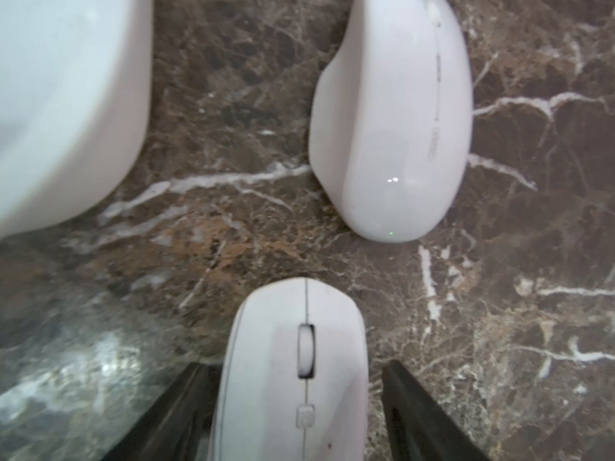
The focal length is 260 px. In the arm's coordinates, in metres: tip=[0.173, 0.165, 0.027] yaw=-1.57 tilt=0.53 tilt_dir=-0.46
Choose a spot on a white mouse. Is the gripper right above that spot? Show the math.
White mouse: pixel (284, 419)
Spot straight below the gripper: (293, 377)
Error right in the image ≈ -0.005 m
Error up in the image ≈ -0.010 m
Image right, in the arm's axes = (cos(yaw), sin(yaw)) = (cos(-1.57), sin(-1.57)) = (0.001, -1.000)
Image up, in the arm's axes = (-sin(yaw), cos(yaw)) = (1.000, 0.001)
Move = error right × image right + error up × image up = -0.005 × (0.001, -1.000) + (-0.010) × (1.000, 0.001) = (-0.010, 0.005) m
New position = tip + move = (0.173, 0.165) + (-0.010, 0.005) = (0.163, 0.170) m
Distance to move = √((-0.010)² + 0.005²) = 0.011 m
Lined up (within 0.02 m)? 0.011 < 0.02, so yes
